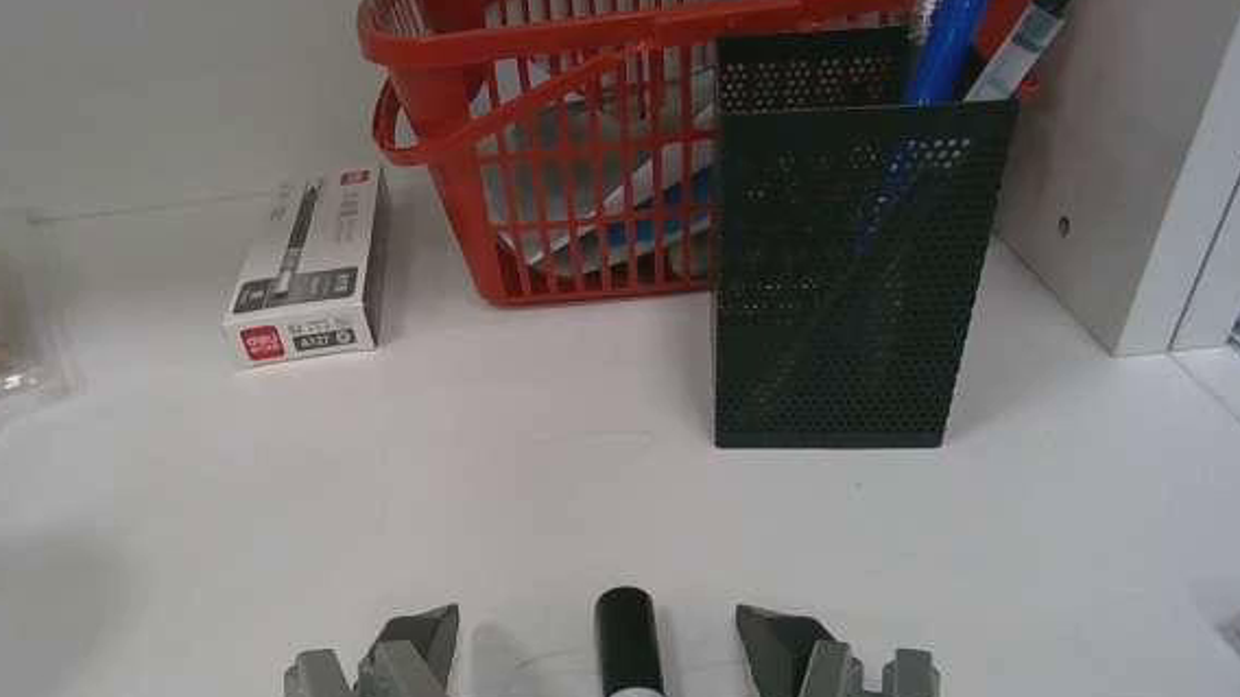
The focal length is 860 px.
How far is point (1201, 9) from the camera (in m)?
0.241
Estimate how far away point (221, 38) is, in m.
0.445
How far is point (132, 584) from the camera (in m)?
0.265
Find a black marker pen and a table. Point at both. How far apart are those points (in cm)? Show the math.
Black marker pen: pixel (625, 641), depth ≈ 21.0 cm
Table: pixel (197, 564), depth ≈ 26.8 cm
Gap across the image ≈ 13.0 cm
Depth gap = 26.8 - 21.0 = 5.8 cm
Total distance = sqrt(gap across the image^2 + depth gap^2) = sqrt(13.0^2 + 5.8^2) = 14.2 cm
